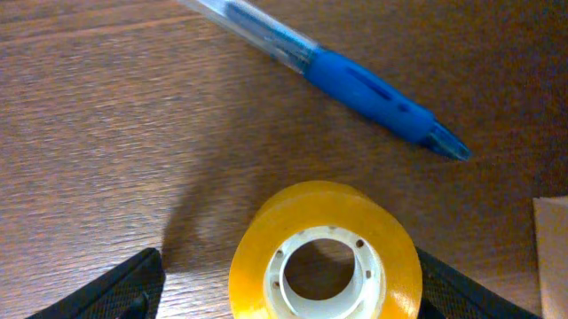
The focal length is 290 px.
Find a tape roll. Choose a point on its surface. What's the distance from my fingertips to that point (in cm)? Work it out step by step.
Where the fingertips would meet: at (281, 261), depth ~ 9.5 cm
Tape roll: at (316, 211), depth ~ 7.2 cm
Ahead = object depth - fingertip depth = 7.2 - 9.5 = -2.3 cm
Right of the fingertips ~ 0.9 cm
Down from the fingertips ~ -2.1 cm
Distance = sqrt(ahead**2 + right**2 + down**2) = sqrt((-2.3)**2 + 0.9**2 + (-2.1)**2) = 3.2 cm
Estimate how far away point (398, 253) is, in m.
0.071
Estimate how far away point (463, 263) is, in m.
0.099
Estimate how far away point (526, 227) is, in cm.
9.8
